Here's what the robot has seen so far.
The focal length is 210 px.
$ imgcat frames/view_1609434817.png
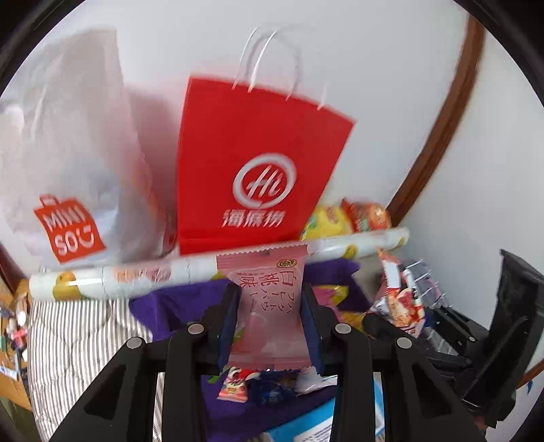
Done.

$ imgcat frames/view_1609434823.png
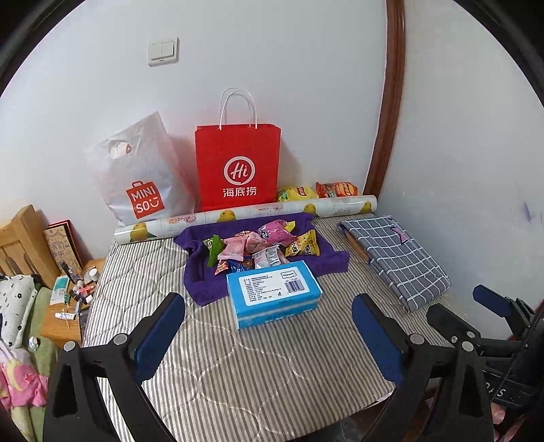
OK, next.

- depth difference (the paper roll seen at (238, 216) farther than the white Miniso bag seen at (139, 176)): 12.9 cm.
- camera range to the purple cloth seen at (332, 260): 45.4 cm.
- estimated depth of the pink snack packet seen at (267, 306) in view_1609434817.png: 11.0 cm.
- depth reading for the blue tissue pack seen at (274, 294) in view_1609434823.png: 34.3 cm.
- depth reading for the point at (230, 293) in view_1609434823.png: 34.5 cm.
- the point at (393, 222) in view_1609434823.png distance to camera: 61.7 cm.
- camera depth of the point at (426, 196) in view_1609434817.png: 55.5 cm.
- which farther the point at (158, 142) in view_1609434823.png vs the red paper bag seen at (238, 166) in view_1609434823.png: The red paper bag seen at (238, 166) in view_1609434823.png.
